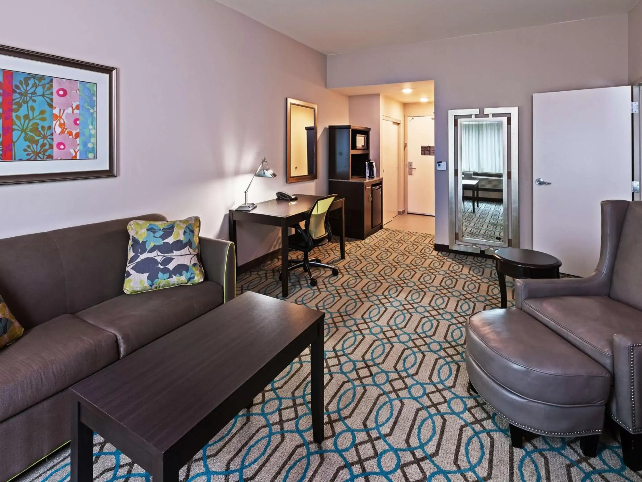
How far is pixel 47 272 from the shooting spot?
84.7 inches

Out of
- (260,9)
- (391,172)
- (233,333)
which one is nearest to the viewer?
(233,333)

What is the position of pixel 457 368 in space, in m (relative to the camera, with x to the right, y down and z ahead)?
(0.83, 0.78, 2.34)

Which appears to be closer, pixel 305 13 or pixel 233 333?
pixel 233 333

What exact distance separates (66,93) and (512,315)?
117 inches

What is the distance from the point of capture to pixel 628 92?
3645mm

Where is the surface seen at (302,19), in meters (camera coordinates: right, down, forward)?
(-0.20, -2.29, 3.97)

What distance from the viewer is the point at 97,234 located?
247 centimetres

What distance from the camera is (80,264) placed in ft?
7.59

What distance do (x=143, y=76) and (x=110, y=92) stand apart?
1.08 ft

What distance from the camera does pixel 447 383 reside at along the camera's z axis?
2.19 m

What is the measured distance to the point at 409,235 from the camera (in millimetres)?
5932

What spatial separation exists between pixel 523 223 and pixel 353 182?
2.27m

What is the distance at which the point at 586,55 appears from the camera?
3972mm

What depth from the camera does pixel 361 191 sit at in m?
5.55

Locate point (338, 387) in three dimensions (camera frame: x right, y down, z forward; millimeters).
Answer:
(97, 826, 2160)

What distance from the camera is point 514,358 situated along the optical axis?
1.64 meters

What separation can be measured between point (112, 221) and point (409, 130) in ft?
19.9

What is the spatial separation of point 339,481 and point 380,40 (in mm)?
4751

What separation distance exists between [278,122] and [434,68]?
80.7 inches

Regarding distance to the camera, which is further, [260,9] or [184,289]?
[260,9]

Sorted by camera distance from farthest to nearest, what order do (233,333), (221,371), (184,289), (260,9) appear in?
(260,9)
(184,289)
(233,333)
(221,371)

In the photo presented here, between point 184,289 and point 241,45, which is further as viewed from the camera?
point 241,45
